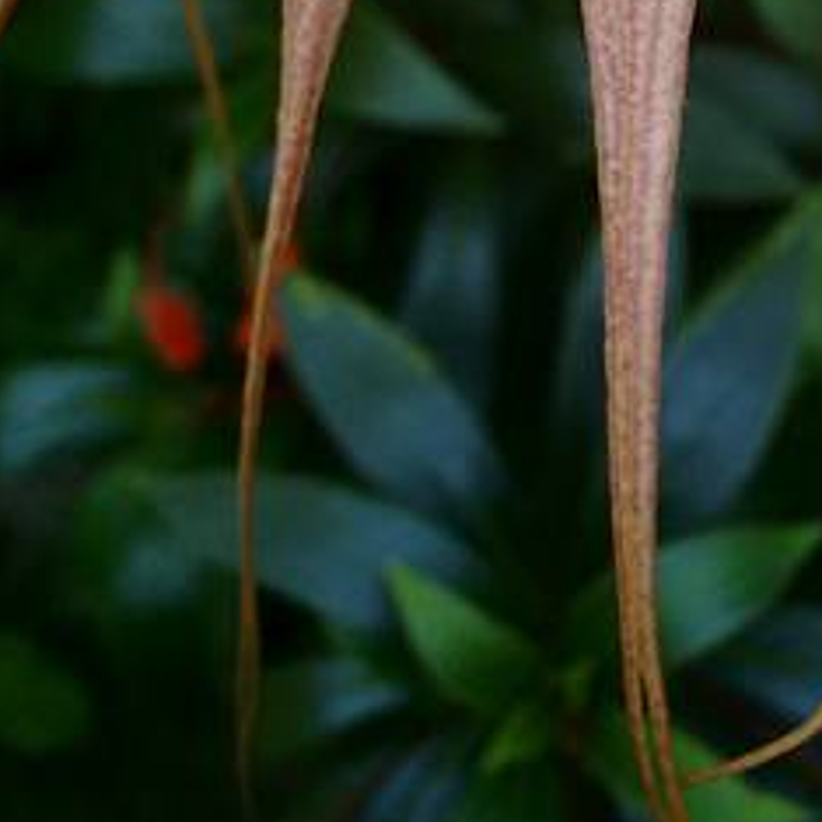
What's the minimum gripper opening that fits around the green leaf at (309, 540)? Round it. The physical width of the green leaf at (309, 540) comes out to 0.02 meters.
